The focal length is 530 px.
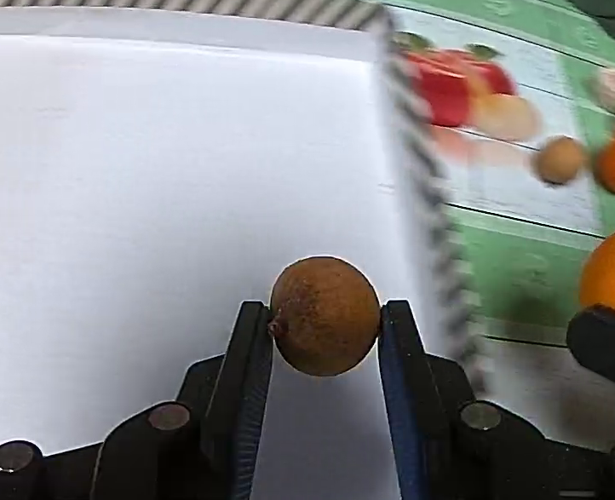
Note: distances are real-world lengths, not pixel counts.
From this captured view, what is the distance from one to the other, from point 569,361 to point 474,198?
8.4cm

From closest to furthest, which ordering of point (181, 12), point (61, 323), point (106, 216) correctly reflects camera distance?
point (61, 323), point (106, 216), point (181, 12)

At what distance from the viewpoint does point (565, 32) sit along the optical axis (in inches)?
12.05

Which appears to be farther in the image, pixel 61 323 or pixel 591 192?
pixel 591 192

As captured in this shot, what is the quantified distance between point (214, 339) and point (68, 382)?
0.169 ft

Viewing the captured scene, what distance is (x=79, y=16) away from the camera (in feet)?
0.710

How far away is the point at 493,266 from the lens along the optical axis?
8.29 inches

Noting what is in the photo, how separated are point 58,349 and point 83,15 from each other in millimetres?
157

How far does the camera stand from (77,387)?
0.155 metres

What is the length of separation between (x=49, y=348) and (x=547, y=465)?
0.496ft

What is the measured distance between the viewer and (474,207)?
0.224m

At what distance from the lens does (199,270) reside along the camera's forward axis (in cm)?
18.4

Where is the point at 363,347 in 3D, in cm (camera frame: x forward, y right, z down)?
(11.7, 1.2, 2.2)

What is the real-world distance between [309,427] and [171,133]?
12.8cm

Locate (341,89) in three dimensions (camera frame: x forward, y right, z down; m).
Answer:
(0.241, 0.016, -0.076)

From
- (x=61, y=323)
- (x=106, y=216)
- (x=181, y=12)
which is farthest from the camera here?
(x=181, y=12)

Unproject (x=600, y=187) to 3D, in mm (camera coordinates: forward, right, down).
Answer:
(240, 151, -28)

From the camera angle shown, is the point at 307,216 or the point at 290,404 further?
the point at 307,216

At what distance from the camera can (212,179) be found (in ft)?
0.666

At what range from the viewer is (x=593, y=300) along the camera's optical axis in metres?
0.120

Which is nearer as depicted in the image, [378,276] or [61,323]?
[61,323]

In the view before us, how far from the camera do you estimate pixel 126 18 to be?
8.68 inches

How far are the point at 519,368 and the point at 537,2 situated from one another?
0.273 m
